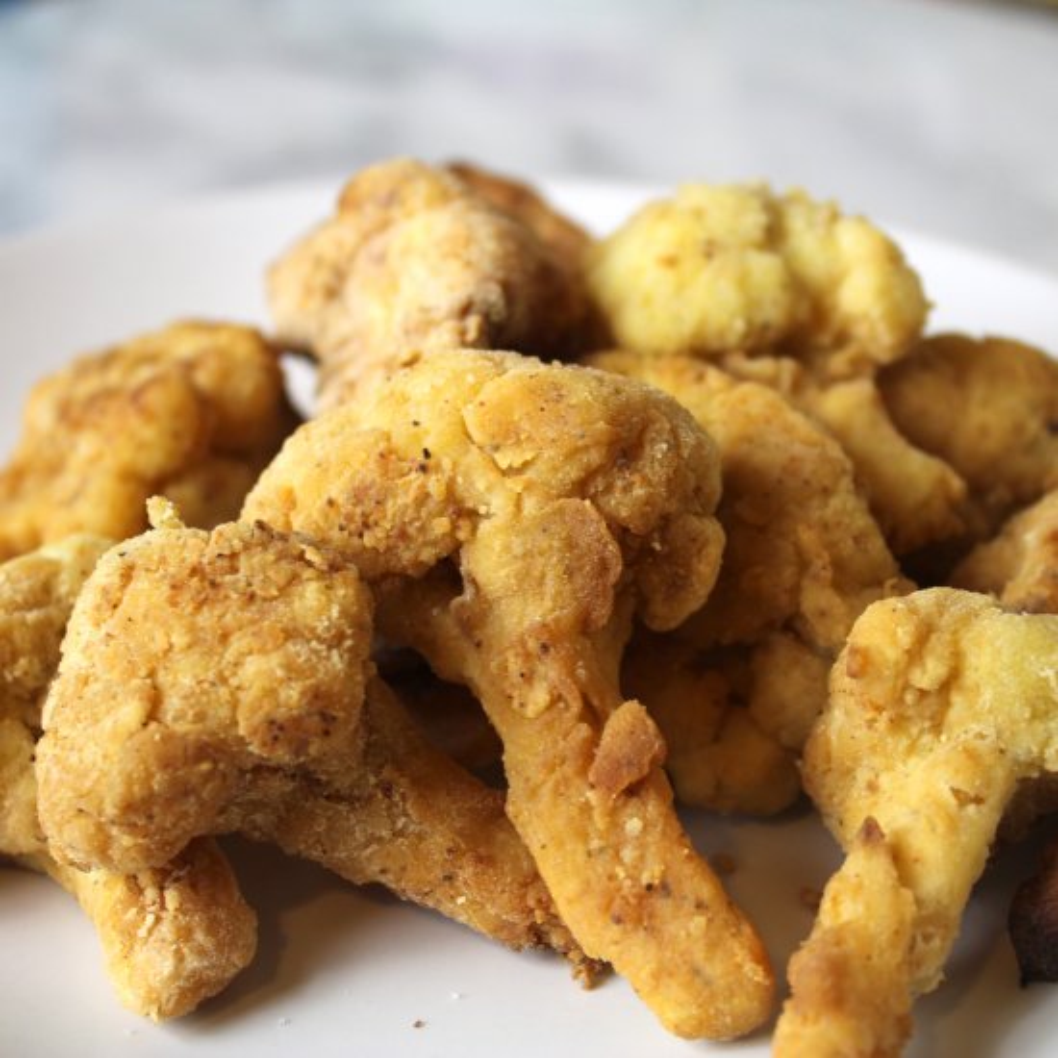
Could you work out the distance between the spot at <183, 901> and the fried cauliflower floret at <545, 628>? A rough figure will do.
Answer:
Approximately 42 mm
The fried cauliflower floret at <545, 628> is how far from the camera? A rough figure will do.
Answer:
Approximately 219 mm
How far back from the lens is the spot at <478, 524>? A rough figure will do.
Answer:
Approximately 223 mm
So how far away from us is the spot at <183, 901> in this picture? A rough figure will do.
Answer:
Approximately 220 mm
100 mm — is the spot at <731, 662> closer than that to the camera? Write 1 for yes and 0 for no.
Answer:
0
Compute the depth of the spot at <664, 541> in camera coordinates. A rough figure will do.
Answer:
Approximately 227 mm
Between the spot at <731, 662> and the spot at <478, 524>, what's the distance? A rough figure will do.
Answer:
Approximately 37 mm
